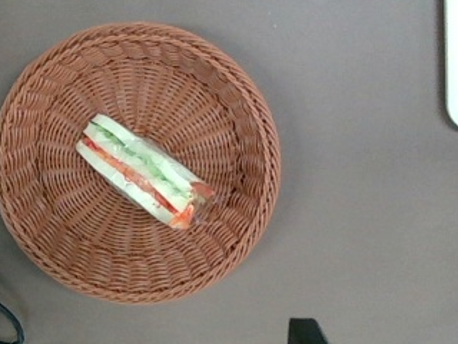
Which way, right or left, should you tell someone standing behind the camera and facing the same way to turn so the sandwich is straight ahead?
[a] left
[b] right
a
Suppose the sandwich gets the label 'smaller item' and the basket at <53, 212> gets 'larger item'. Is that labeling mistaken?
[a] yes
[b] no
b
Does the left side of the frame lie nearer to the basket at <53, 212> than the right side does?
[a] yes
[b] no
a
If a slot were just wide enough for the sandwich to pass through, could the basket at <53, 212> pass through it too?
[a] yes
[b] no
b
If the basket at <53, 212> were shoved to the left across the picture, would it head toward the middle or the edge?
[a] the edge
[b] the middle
a
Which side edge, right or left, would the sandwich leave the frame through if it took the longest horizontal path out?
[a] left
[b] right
b
